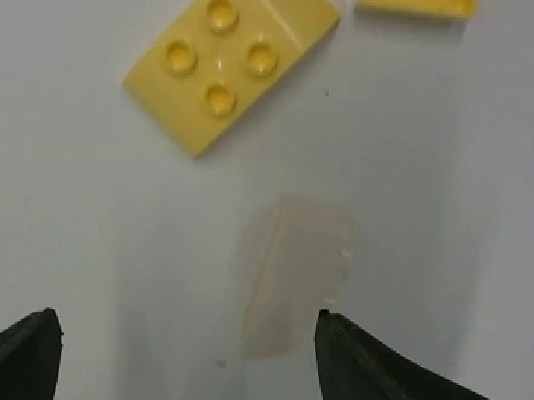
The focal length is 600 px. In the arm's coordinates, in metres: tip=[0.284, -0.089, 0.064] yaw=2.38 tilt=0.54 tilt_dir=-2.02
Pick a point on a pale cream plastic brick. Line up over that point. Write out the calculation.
Pale cream plastic brick: at (291, 276)
Going straight down, the gripper lands at: (225, 247)
Gap right in the picture ≈ 0.023 m
Gap up in the picture ≈ -0.010 m
Picture right, in the arm's axes = (cos(yaw), sin(yaw)) = (cos(2.38), sin(2.38)) = (-0.724, 0.690)
Picture up, in the arm's axes = (-sin(yaw), cos(yaw)) = (-0.690, -0.724)
Move = gap right × picture right + gap up × picture up = 0.023 × (-0.724, 0.690) + (-0.010) × (-0.690, -0.724) = (-0.010, 0.023) m
New position = tip + move = (0.284, -0.089) + (-0.010, 0.023) = (0.274, -0.066) m
Length of the move = √((-0.010)² + 0.023²) = 0.025 m
Already lined up (within 0.02 m)? 0.025 ≥ 0.02, so no
